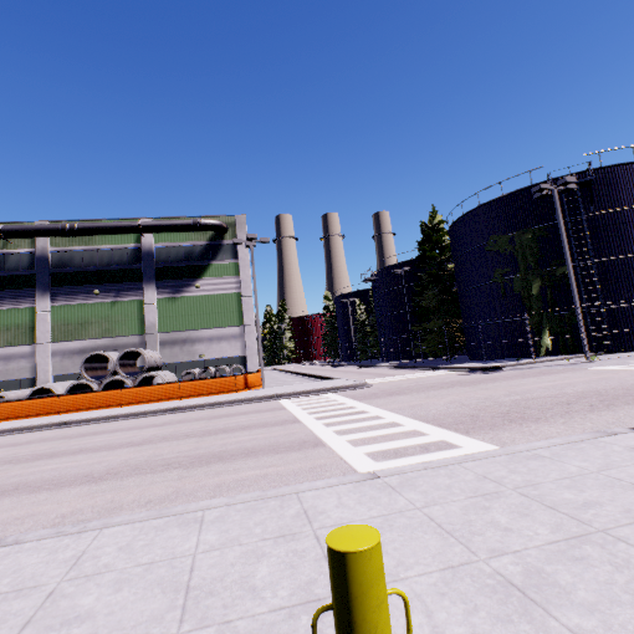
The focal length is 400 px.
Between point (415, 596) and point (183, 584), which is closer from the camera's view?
point (415, 596)

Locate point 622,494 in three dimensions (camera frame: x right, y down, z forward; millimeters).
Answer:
(3403, 1963, 4547)

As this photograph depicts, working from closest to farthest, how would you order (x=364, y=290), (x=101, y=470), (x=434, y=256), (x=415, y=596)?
(x=415, y=596)
(x=101, y=470)
(x=434, y=256)
(x=364, y=290)

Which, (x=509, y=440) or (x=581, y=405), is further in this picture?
(x=581, y=405)

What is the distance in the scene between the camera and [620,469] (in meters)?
5.29

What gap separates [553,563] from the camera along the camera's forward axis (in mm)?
3380

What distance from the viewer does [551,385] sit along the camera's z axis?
50.1ft

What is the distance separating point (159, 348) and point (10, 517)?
90.1 feet

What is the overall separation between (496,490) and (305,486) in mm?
2561

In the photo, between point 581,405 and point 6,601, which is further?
point 581,405

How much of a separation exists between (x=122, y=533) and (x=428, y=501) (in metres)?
3.73

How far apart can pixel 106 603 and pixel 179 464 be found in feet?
19.8

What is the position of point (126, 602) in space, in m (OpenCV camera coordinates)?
(-1.62, 2.41, 3.51)

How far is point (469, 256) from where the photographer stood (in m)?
33.0

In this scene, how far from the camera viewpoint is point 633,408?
9968 millimetres

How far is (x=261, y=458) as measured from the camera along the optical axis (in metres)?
9.07

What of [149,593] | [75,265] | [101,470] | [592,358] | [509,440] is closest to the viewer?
[149,593]

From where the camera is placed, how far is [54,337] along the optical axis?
31697 millimetres

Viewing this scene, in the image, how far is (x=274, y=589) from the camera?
3.45 m

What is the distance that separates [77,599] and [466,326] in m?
35.1

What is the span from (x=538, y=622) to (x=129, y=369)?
1199 inches

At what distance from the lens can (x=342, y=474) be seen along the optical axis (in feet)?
23.8

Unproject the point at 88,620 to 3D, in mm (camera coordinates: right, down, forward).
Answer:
(-1822, 2416, 3306)
